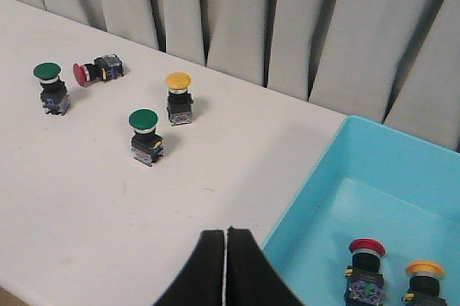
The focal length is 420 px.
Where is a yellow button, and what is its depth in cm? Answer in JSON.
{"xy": [178, 80], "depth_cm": 62.3}
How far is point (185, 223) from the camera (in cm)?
53.9
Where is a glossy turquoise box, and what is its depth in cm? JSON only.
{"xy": [383, 185], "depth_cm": 57.5}
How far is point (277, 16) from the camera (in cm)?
62.9
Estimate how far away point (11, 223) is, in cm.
52.8
